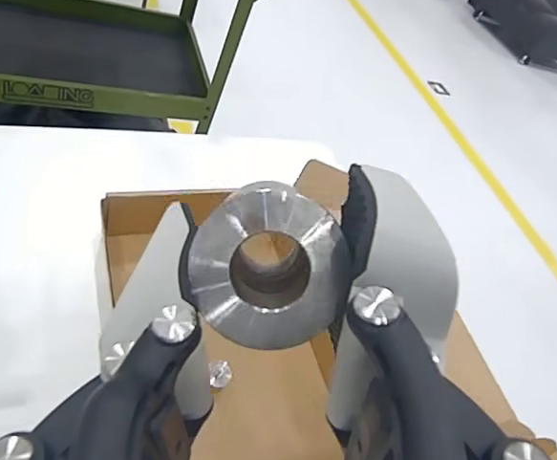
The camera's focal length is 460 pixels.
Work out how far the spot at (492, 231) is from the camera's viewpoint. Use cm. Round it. 185 centimeters
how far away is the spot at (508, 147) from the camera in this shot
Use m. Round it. 2.41 meters
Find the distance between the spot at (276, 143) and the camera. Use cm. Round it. 72 centimeters
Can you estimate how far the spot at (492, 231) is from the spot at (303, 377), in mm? 1603 millimeters
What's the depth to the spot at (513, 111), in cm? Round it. 275 centimeters
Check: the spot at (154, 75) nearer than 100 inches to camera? Yes
